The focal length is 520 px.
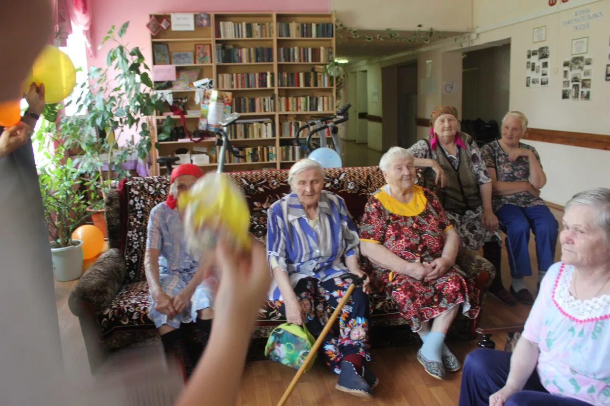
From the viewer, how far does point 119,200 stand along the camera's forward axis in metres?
2.94

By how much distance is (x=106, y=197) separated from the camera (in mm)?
2953

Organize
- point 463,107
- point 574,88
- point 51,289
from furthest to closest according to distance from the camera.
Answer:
point 463,107 > point 574,88 > point 51,289

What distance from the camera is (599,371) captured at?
1477 millimetres

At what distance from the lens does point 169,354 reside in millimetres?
778

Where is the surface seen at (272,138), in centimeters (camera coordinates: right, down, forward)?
(-45, -90, 727)

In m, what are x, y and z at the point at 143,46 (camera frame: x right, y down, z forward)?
(-2.14, -2.08, 6.96)

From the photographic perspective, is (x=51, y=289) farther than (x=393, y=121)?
No

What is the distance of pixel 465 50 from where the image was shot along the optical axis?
8.56 m

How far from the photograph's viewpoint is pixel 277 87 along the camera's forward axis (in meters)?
7.09

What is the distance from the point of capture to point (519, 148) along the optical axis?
358 centimetres

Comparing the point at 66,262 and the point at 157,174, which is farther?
the point at 157,174

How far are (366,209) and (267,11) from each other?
5.02m

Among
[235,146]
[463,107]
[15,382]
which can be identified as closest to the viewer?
[15,382]

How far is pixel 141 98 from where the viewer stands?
16.6ft

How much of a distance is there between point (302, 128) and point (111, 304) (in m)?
3.75

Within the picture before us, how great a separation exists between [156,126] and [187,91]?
0.62 metres

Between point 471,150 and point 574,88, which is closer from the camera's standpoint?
point 471,150

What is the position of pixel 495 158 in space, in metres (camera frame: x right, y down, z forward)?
(1.30, -0.31, 3.58)

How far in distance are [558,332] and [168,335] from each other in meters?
1.68

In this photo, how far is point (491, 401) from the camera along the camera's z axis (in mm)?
1644

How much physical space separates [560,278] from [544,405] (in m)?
0.40

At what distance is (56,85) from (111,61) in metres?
3.24
